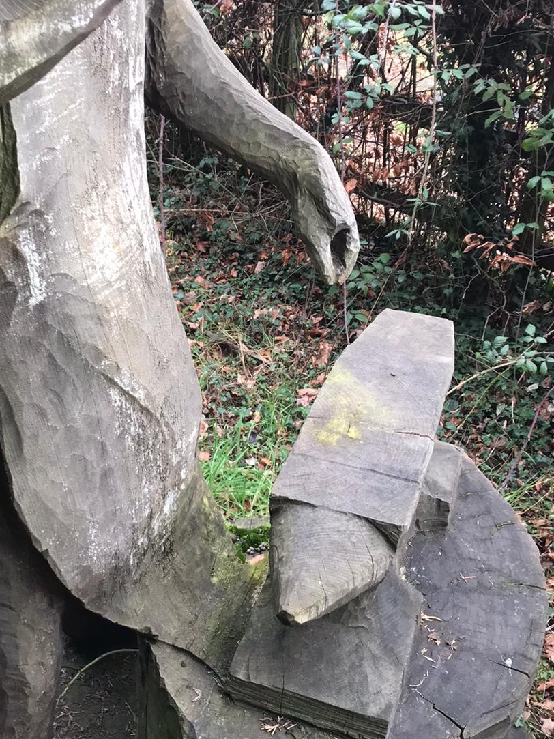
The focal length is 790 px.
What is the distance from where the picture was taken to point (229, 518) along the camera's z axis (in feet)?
8.55

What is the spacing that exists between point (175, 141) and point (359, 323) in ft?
6.81

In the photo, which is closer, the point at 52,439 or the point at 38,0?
the point at 38,0

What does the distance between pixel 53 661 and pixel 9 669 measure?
86 millimetres

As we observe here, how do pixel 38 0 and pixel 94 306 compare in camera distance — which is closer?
pixel 38 0

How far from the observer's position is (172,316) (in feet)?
4.65

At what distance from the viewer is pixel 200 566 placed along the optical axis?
1.57 meters

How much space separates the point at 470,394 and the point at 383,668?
2236 millimetres

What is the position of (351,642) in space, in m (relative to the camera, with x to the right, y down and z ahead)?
(0.13, 0.49, 1.48)

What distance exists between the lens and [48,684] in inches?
57.8

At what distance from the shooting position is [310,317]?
13.7ft

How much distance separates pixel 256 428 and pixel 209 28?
8.22ft

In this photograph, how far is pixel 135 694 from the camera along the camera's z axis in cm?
207

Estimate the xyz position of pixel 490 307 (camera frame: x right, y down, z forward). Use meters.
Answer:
(1.02, -0.30, 3.86)

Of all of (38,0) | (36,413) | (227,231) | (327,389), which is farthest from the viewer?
(227,231)

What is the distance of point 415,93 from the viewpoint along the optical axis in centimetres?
387

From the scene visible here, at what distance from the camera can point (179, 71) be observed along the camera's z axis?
139 cm

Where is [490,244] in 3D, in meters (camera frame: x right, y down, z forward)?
(0.96, -0.56, 3.61)

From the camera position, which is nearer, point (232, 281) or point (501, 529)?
point (501, 529)

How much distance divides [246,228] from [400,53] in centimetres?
155

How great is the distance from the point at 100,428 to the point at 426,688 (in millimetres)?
799

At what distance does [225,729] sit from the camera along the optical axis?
56.1 inches

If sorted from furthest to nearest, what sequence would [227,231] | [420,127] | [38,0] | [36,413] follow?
[227,231] → [420,127] → [36,413] → [38,0]
